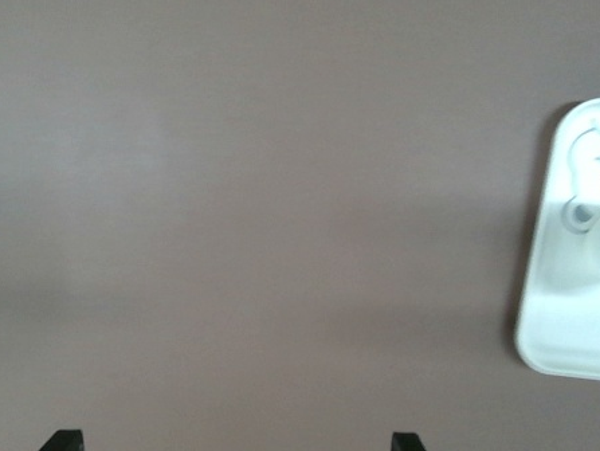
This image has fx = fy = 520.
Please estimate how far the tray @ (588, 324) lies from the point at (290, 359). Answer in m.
0.248 meters
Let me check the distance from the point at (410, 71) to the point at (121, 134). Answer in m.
0.235 meters
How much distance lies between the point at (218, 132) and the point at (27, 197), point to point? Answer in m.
0.169 meters
